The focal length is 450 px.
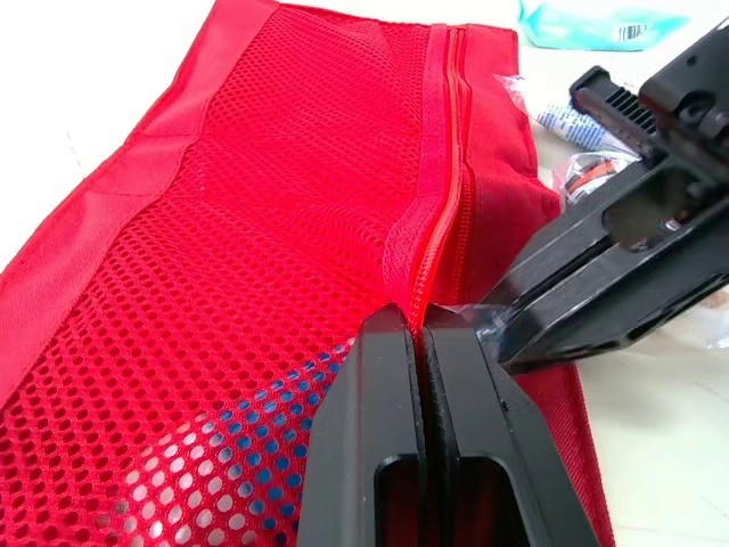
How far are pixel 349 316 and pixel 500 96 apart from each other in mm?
145

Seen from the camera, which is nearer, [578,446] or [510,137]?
[578,446]

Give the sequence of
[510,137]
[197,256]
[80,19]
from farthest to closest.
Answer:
1. [80,19]
2. [510,137]
3. [197,256]

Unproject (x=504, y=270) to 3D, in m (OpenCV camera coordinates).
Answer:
(0.042, -0.001, 0.135)

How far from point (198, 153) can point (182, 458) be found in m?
0.12

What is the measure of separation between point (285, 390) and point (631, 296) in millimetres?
84

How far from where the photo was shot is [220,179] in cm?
16.9

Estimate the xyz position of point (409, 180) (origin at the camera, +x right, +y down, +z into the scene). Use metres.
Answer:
(0.016, -0.034, 0.163)

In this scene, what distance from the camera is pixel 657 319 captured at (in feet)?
0.33

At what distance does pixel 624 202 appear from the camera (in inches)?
4.47

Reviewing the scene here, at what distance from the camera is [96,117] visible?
0.718 ft

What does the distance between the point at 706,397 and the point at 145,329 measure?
16.3 centimetres

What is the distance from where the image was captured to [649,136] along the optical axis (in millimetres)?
117

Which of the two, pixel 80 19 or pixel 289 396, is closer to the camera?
pixel 289 396

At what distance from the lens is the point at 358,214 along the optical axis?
0.482ft

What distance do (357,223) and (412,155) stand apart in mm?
48

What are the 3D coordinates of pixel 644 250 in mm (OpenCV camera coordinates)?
(65, -6, 104)

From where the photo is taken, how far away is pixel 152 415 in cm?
10.8

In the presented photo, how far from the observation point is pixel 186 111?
200 mm

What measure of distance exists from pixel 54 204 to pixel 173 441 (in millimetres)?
130

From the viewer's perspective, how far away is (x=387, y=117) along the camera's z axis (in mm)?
191

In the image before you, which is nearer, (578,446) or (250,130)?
(578,446)

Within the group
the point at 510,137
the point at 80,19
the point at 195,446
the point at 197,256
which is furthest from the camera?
the point at 80,19
